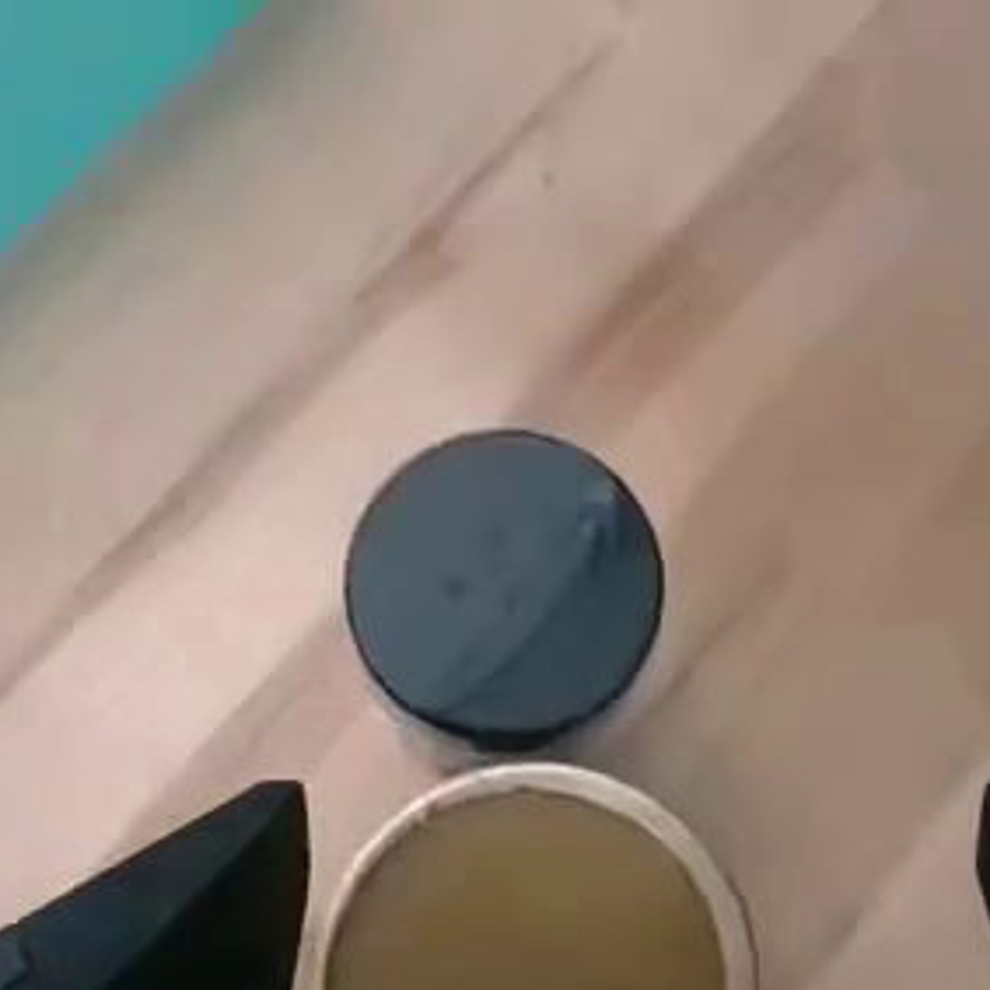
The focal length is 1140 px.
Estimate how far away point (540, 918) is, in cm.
15.3
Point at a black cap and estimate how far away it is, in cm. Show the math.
Position in the image: (505, 585)
Opposite edges: (391, 475), (614, 698)
Span in the image = sqrt((614 - 391)**2 + (698 - 475)**2) = 315 px
Real span ~ 4.4 cm
Depth = focal length * real span / span in the image = 1140 * 4.4 / 315 = 15.9 cm
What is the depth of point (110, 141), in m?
0.28
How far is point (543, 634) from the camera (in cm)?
15.6
